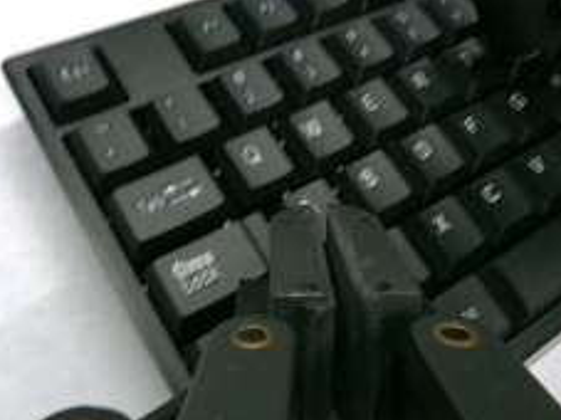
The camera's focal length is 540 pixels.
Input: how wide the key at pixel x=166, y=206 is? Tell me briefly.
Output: Around 1.8 cm, I'd say.
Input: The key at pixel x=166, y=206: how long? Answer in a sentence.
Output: It's 2.5 cm long.
